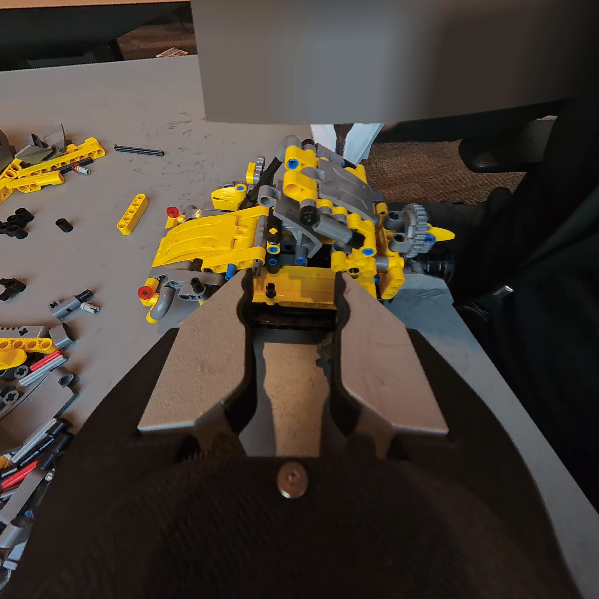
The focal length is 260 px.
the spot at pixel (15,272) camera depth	18.4 cm
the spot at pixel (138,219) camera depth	21.2 cm
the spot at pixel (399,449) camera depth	6.1 cm
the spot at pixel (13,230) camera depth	19.4 cm
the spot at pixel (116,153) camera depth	25.0 cm
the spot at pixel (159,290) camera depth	15.4 cm
